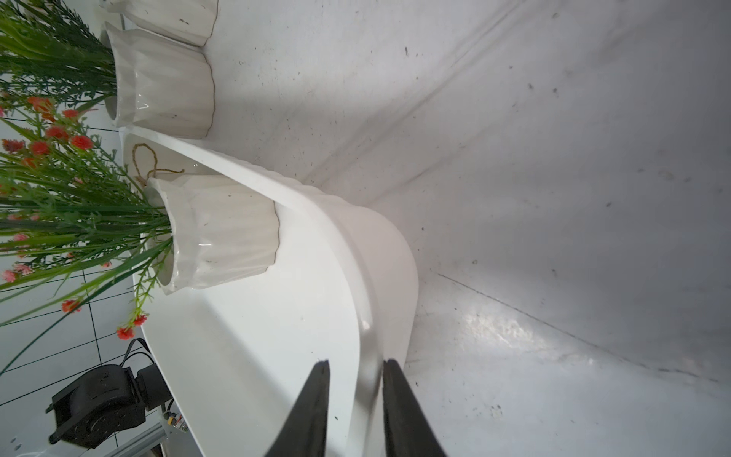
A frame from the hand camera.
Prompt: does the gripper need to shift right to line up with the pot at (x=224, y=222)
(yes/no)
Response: no

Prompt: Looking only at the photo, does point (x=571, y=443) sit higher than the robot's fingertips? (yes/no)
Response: no

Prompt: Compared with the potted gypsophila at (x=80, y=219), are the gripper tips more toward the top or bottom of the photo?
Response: bottom

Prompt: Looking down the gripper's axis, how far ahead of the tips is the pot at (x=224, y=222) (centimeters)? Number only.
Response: 11.3

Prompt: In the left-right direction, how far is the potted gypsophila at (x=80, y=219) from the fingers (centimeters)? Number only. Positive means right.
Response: -18.1

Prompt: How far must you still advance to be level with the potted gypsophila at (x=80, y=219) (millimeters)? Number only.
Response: 87

